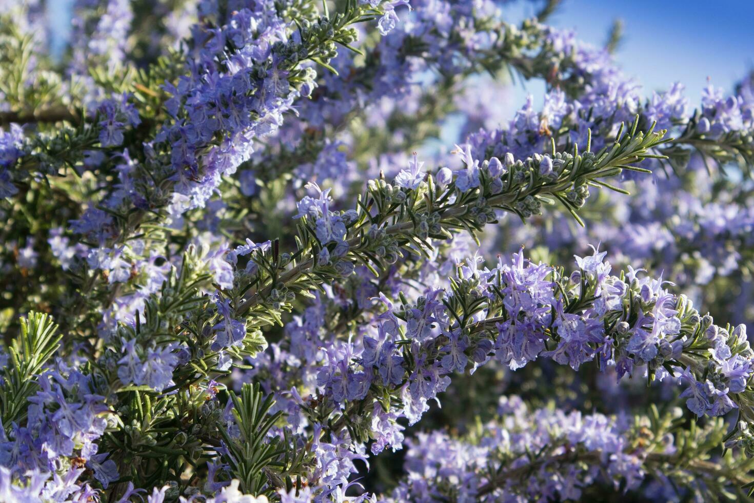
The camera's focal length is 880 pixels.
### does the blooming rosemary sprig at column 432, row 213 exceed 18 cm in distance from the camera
Yes

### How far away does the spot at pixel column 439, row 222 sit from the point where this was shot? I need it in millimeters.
332 mm

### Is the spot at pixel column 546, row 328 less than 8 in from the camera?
No

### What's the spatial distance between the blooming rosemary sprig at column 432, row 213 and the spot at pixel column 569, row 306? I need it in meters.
0.062 m

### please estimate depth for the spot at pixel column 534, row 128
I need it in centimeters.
41.4 cm

